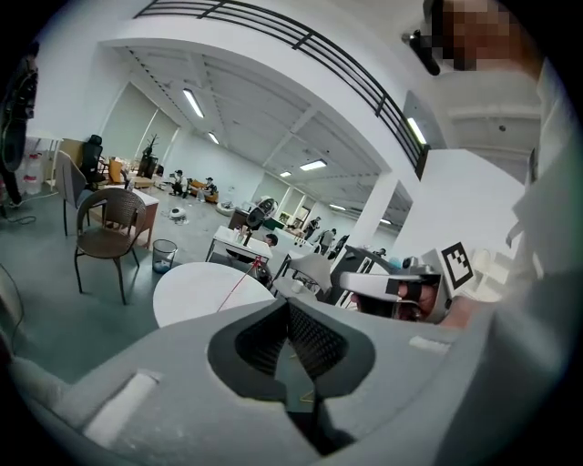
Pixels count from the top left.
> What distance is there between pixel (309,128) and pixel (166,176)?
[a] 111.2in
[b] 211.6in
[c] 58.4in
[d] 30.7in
[b] 211.6in
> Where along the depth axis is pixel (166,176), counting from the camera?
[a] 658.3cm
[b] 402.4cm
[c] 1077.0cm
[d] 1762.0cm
[b] 402.4cm
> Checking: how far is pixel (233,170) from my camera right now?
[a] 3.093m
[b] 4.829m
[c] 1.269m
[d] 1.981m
[b] 4.829m
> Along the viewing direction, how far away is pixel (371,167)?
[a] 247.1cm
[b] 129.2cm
[a] 247.1cm
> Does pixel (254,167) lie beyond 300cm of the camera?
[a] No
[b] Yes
[b] Yes
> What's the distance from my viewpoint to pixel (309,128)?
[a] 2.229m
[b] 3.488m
[a] 2.229m
